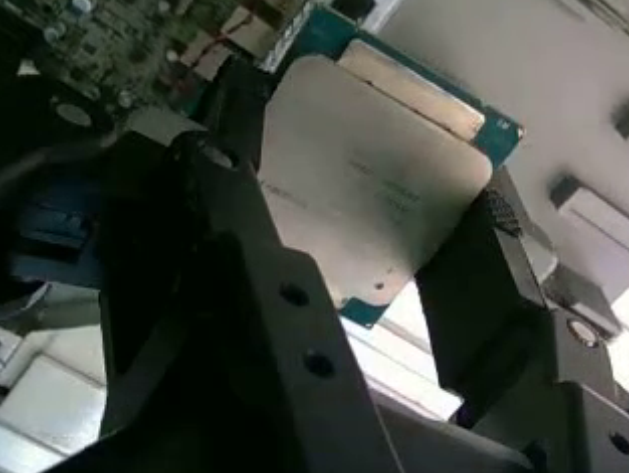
| distance camera to the cpu near (x=372, y=180) (centimeters) | 14.8 |
| the spot at (x=615, y=296) compared to the spot at (x=483, y=59), nearer | spot at (x=483, y=59) |
| the spot at (x=29, y=353) to the spot at (x=437, y=270) depth separation (centimeters) | 9.7 |
| the spot at (x=288, y=17) distance to camera (centimeters) | 31.5 |
| the cpu near (x=372, y=180)–the spot at (x=529, y=369) distance (centimeters) | 4.8 |
| the spot at (x=288, y=17) ↔ the spot at (x=29, y=353) distance (centimeters) | 16.1 |
